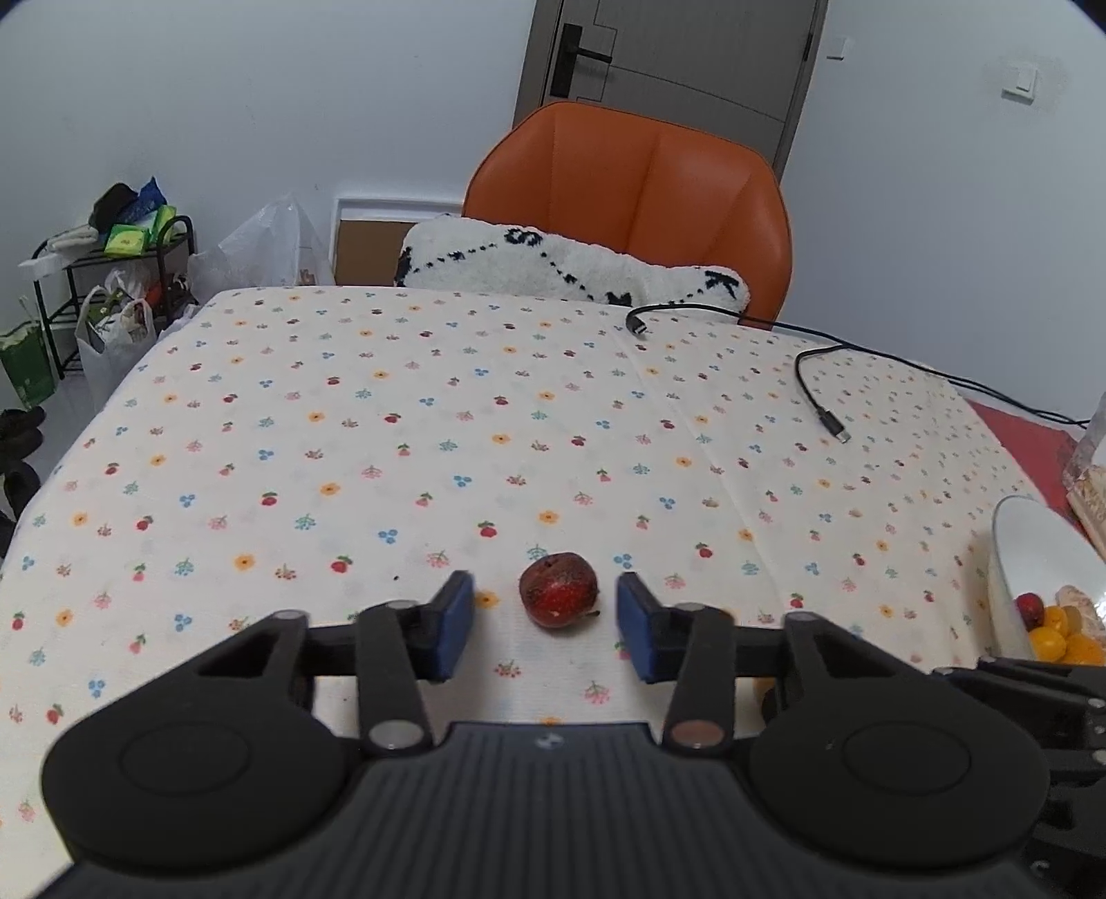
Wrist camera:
Checking: how far is the dark red wrinkled fruit from my camera right now? Round it.
0.16m
How far off is the orange chair from whoever took this picture? Round it.
0.70m
The dark red wrinkled fruit at pixel (559,589) is how far from the orange chair at pixel (643,187)? Round it.
0.73m
